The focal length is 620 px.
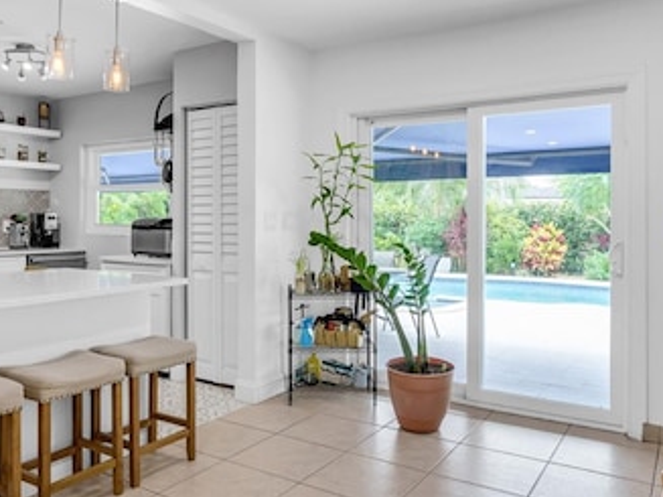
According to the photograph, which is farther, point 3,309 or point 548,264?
point 548,264

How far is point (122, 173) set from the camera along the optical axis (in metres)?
6.14

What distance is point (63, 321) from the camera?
116 inches

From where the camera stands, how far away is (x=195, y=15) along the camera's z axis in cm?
354

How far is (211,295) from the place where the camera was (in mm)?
4603

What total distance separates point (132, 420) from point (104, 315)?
0.58 m

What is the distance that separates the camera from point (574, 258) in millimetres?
3921

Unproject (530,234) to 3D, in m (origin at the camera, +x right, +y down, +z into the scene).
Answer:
(1.25, -0.09, 4.03)

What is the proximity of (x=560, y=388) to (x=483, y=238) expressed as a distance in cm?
105

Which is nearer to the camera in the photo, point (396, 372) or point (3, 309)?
point (3, 309)

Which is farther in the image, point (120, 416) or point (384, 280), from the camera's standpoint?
point (384, 280)

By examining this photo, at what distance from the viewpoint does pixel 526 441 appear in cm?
362

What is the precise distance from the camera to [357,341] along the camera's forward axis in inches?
171

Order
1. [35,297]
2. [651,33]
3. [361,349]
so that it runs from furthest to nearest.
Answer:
1. [361,349]
2. [651,33]
3. [35,297]

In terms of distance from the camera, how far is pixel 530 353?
4.14m

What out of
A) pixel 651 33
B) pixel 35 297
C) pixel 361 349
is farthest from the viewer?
pixel 361 349

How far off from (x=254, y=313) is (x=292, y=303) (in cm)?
42

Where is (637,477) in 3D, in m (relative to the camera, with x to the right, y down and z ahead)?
(1.47, 1.11, 3.16)

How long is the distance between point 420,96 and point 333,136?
0.71 meters

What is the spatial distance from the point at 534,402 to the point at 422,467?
119cm

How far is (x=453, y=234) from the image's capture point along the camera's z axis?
170 inches

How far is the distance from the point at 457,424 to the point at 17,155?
4.95 m

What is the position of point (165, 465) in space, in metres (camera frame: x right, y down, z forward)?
(-0.86, 1.11, 3.16)
